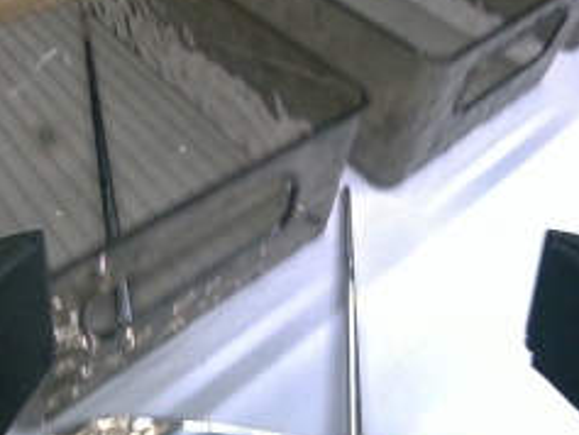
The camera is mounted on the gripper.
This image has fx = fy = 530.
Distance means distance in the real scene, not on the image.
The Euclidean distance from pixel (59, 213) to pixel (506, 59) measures 22.7 cm.
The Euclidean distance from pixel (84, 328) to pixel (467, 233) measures 17.8 cm.
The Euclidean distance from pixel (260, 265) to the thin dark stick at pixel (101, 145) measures 10.8 cm.
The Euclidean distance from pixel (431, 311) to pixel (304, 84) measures 10.7 cm.
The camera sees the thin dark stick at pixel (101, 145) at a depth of 25.9 cm.
